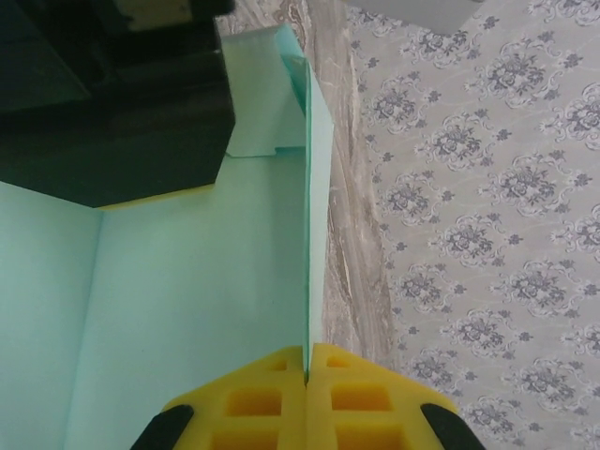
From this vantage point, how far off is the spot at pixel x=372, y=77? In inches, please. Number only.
17.7
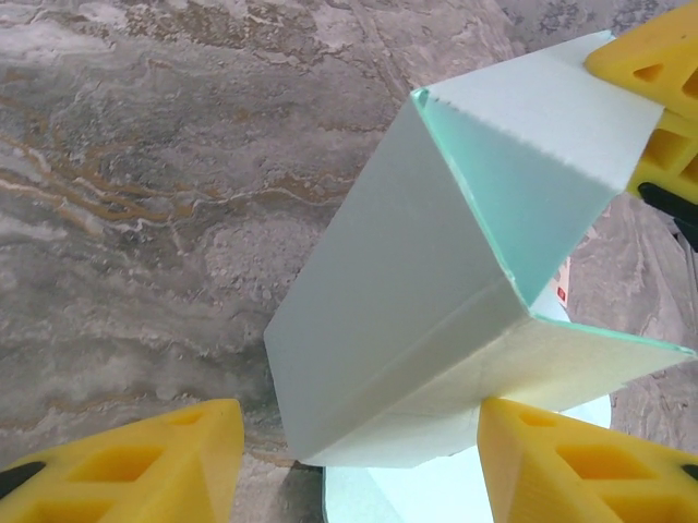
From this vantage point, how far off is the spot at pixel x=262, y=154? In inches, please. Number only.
7.7
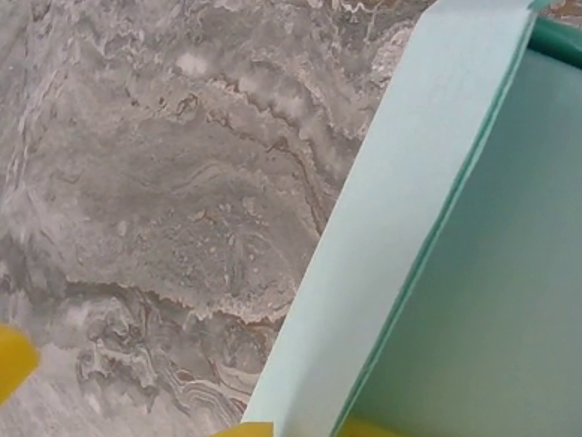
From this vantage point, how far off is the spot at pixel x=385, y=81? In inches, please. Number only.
9.2
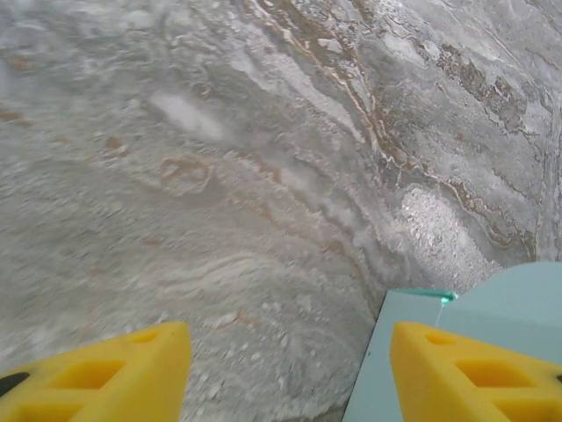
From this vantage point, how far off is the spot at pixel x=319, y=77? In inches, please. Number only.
7.5
